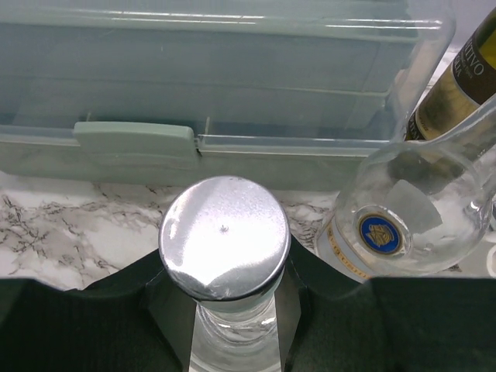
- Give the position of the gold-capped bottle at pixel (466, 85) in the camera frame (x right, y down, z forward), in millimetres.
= (160, -77, 223)
